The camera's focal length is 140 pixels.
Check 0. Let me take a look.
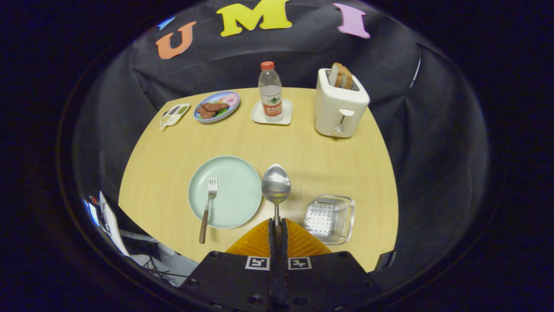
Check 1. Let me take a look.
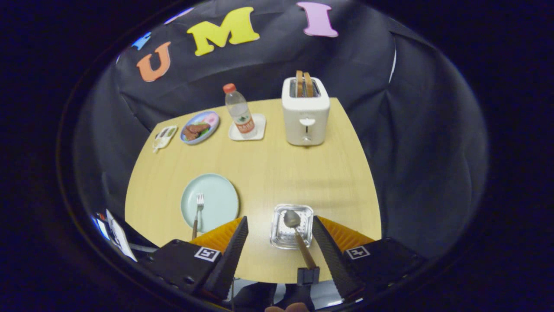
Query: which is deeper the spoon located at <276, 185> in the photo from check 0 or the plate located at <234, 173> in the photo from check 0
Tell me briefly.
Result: Farther: the plate
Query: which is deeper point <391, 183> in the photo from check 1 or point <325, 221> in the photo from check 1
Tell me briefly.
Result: The more distant is point <391, 183> in the photo from check 1.
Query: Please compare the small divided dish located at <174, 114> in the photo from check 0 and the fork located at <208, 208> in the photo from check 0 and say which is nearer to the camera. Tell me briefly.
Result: Pretty sure it's the fork.
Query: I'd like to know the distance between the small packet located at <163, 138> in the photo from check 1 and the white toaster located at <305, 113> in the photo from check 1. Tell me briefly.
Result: Estimated: 28.0 inches.
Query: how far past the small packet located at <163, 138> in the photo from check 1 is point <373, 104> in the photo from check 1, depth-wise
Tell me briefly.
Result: I'd say 3.7 inches.
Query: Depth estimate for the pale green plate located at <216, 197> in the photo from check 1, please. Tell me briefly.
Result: Its depth is about 14.3 inches.
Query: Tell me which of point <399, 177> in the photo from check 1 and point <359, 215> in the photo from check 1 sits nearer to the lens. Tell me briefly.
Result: Point <359, 215> in the photo from check 1, I think.
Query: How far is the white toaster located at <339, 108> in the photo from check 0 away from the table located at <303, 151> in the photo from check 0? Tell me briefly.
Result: approx 6.6 inches
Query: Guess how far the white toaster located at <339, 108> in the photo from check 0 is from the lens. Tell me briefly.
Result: Depth: 11.7 inches.
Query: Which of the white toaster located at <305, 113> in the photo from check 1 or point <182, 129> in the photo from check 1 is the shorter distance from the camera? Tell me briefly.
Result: the white toaster located at <305, 113> in the photo from check 1
